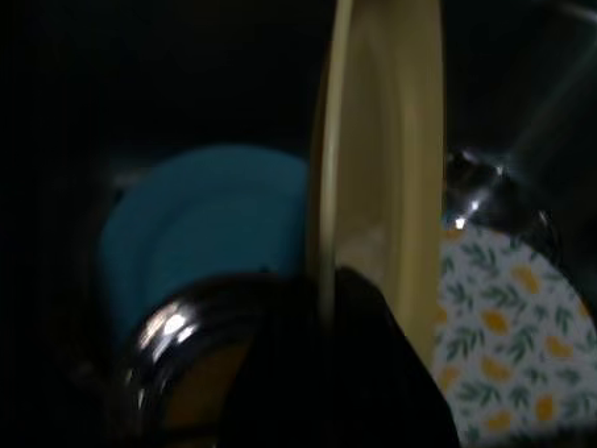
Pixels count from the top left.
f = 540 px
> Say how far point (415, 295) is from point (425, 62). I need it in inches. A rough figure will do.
Estimated: 4 in.
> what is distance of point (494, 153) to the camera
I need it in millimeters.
Depth: 514 mm.
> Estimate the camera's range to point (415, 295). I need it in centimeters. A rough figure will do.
It's roughly 22 cm from the lens.
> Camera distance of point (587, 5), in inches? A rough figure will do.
About 18 in.
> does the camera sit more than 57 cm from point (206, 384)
no
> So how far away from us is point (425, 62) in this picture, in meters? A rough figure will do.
That's 0.21 m.
